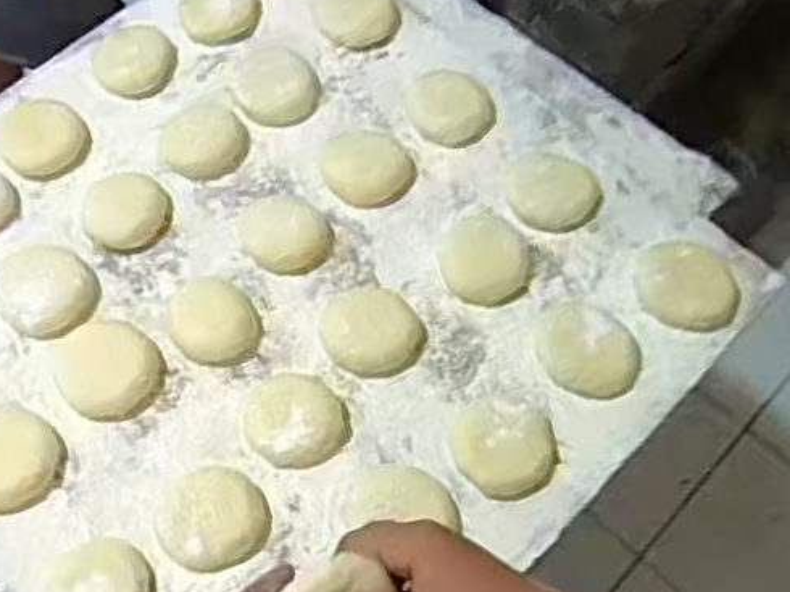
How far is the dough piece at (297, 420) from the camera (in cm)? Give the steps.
Edge pixels: (242, 424), (350, 425)
True size ≈ 7.5 cm
Size in pixels = √((350 - 242)² + (425 - 424)²) = 108 px
Focal length ≈ 920 px
Depth = focal length · true size / size in pixels = 920 · 7.5 / 108 = 63.9 cm
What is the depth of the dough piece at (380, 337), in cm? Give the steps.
Edge pixels: (319, 332), (426, 332)
True size ≈ 8.0 cm
Size in pixels = 426 - 319 = 107 px
Depth = focal length · true size / size in pixels = 920 · 8.0 / 107 = 68.8 cm
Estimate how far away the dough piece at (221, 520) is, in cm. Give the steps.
Edge pixels: (156, 520), (272, 519)
True size ≈ 7.8 cm
Size in pixels = √((272 - 156)² + (520 - 519)²) = 116 px
Depth = focal length · true size / size in pixels = 920 · 7.8 / 116 = 61.9 cm
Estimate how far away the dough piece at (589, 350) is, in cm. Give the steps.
Edge pixels: (536, 351), (641, 351)
True size ≈ 7.6 cm
Size in pixels = 641 - 536 = 105 px
Depth = focal length · true size / size in pixels = 920 · 7.6 / 105 = 66.6 cm
